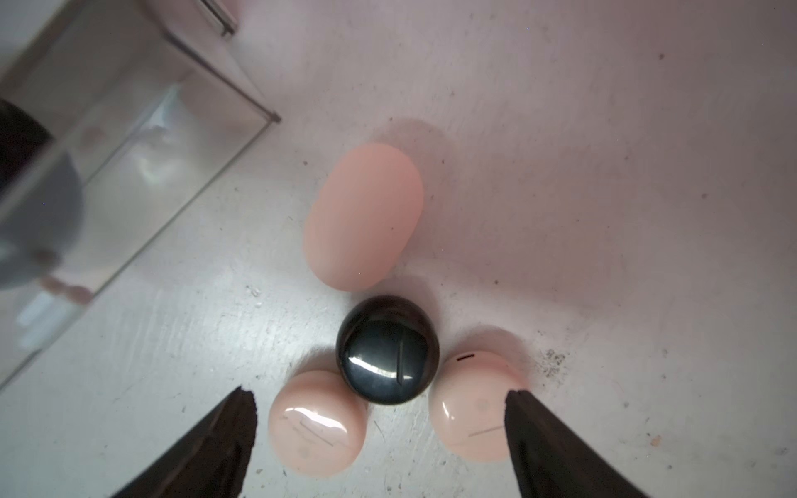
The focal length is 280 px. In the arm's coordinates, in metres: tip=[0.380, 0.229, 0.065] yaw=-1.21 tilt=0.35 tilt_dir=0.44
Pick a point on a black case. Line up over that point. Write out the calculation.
Black case: at (388, 350)
Where the gripper would land: (390, 356)
Error right in the image: about -0.001 m
Error up in the image: about 0.003 m
Image right, in the arm's axes = (cos(yaw), sin(yaw)) = (cos(-1.21), sin(-1.21)) = (0.353, -0.936)
Image up, in the arm's axes = (-sin(yaw), cos(yaw)) = (0.936, 0.353)
Move = error right * image right + error up * image up = -0.001 * (0.353, -0.936) + 0.003 * (0.936, 0.353) = (0.002, 0.002) m
Goal = tip + move = (0.380, 0.229) + (0.002, 0.002) = (0.382, 0.231) m
Distance to move = sqrt(0.002^2 + 0.002^2) = 0.003 m
Lined up already (within 0.02 m)? 0.003 < 0.02, so yes
